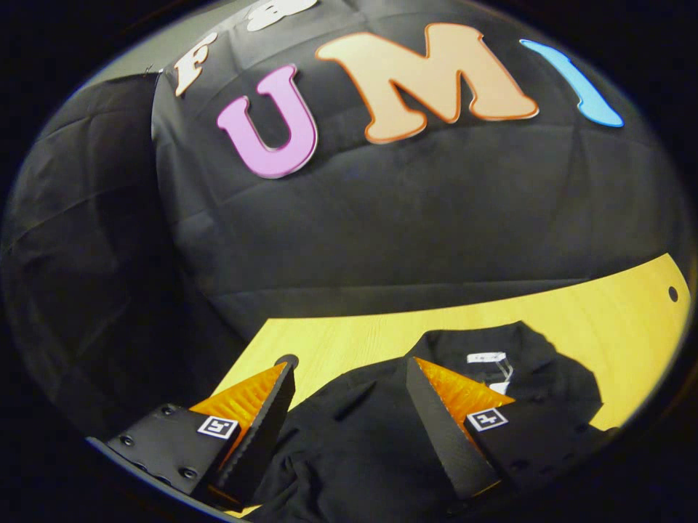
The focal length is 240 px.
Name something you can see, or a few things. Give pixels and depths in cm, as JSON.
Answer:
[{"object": "garment", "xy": [353, 443], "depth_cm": 19.9}, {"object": "table", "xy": [536, 319], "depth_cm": 28.7}]

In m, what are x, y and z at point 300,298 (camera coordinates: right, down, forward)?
(-0.145, 0.123, 0.707)

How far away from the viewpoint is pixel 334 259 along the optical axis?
23.71 inches

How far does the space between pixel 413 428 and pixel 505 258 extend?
0.420 m

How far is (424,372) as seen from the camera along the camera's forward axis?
0.117 meters

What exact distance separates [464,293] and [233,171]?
703mm

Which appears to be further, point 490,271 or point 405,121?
point 490,271

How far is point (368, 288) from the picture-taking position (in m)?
0.609

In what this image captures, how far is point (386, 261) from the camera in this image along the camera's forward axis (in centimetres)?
55.7

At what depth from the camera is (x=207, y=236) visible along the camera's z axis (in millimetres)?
723

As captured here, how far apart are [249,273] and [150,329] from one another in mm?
429

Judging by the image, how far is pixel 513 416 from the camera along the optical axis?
5.6 centimetres

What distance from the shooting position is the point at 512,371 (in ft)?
0.718

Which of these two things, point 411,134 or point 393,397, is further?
point 411,134

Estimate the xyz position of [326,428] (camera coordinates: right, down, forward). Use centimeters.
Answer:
(-2.7, 23.4, 22.7)

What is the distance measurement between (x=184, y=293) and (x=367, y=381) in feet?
2.655

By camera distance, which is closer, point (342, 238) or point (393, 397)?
point (393, 397)

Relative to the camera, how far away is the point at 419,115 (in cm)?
36.0
